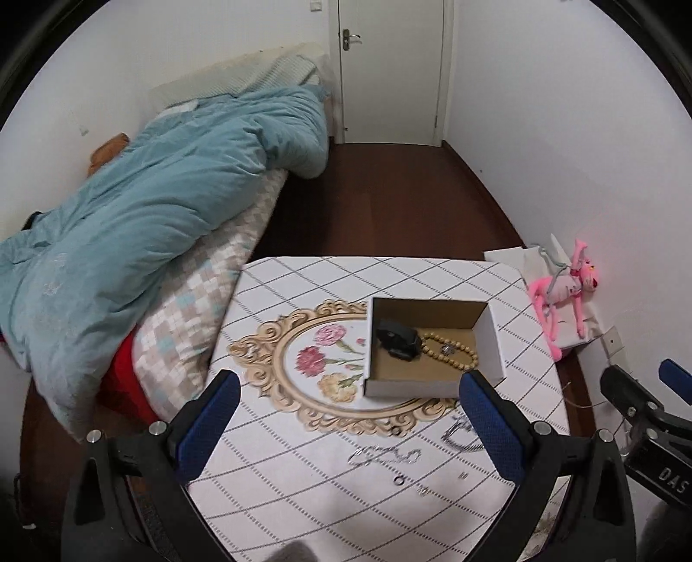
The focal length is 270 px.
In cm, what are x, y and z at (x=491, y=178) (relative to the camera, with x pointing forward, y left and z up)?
(132.0, -85.7, 69.4)

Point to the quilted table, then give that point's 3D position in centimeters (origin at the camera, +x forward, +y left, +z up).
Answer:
(302,496), at (25.3, 5.7, -25.1)

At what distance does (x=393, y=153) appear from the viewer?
1.88 m

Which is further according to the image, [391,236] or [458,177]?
[458,177]

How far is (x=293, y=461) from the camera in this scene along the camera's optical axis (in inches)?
11.16

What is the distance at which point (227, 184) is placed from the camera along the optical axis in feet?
1.55

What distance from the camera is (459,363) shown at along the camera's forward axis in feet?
1.16

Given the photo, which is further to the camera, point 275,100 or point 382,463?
point 275,100

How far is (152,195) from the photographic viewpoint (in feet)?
1.20

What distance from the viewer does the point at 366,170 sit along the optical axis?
166.3 centimetres

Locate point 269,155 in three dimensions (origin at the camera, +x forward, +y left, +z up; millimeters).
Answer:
(670, 229, 400)

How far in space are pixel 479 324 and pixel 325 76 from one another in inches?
77.75

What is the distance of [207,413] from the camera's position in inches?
2.98

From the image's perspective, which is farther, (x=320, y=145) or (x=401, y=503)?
(x=320, y=145)

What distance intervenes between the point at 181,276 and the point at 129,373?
0.21m

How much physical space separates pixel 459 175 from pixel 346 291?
1681 millimetres

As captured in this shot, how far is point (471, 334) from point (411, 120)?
210.8 centimetres

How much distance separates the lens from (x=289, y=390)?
0.35 metres
